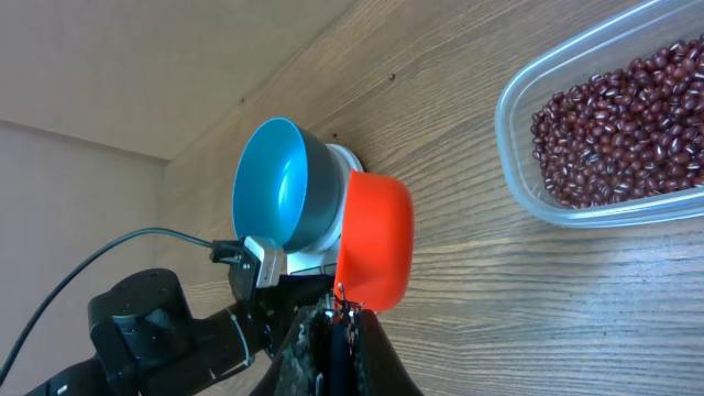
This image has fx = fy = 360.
### Taking the spot at pixel (385, 290) as the reference, how far behind it is the spot at pixel (29, 45) in depth?
[A] 44.4 cm
[B] 11.4 cm
[C] 18.0 cm
[D] 28.2 cm
A

### Estimate the distance that separates the spot at pixel (88, 286) and the spot at pixel (287, 23).
[A] 83.7 cm
[B] 41.2 cm
A

### Estimate how far the spot at pixel (481, 303) lies from the spot at pixel (385, 290) in the physical scene.
[A] 21.4 cm
[B] 10.1 cm
[C] 2.2 cm
[D] 4.7 cm
A

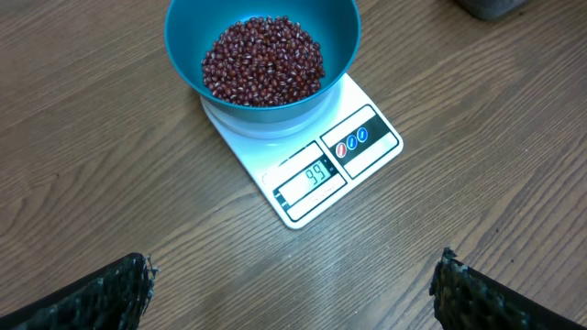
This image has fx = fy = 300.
### Taking the spot at pixel (256, 62) as the reference, how far behind it is the spot at pixel (135, 18) in depth?
[A] 3.6 cm
[B] 13.1 cm
[C] 8.5 cm
[D] 5.6 cm
C

### Estimate the distance that separates the spot at pixel (135, 18) and the spot at pixel (256, 62).
[A] 86.2 cm
[B] 42.3 cm
[C] 20.8 cm
C

### Estimate how far the spot at pixel (388, 71) lies from the spot at pixel (403, 110) in the physical scene.
[A] 5.3 cm
[B] 15.9 cm
[C] 9.2 cm
[D] 3.1 cm
A

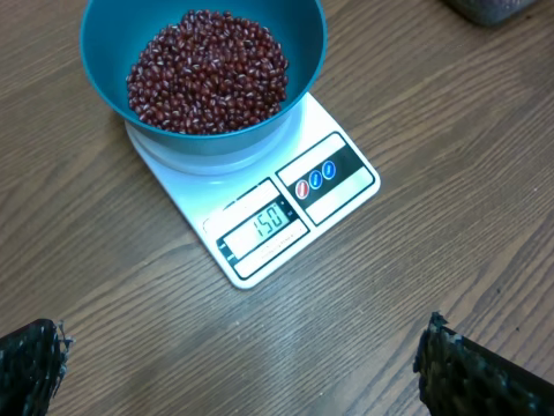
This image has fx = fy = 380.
### Estimate the distance that separates the spot at pixel (50, 227) and the spot at pixel (83, 195).
[A] 11.4 cm
[B] 6.5 cm
[C] 3.7 cm
[D] 2.1 cm
C

### Estimate how far the spot at pixel (338, 267) lies from the spot at pixel (279, 37) in the physical scene.
[A] 19.6 cm
[B] 29.1 cm
A

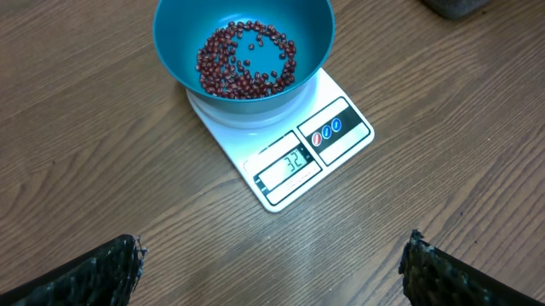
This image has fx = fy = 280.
### Estimate the distance that separates the spot at pixel (313, 97) and the spot at pixel (213, 129).
[A] 3.7 cm
[B] 11.9 cm
[C] 6.6 cm
B

### Estimate how far the spot at pixel (367, 104) lies from the spot at pixel (213, 114) in the physical scene.
[A] 75.4 cm
[B] 18.7 cm
[C] 37.6 cm
[D] 151.5 cm
B

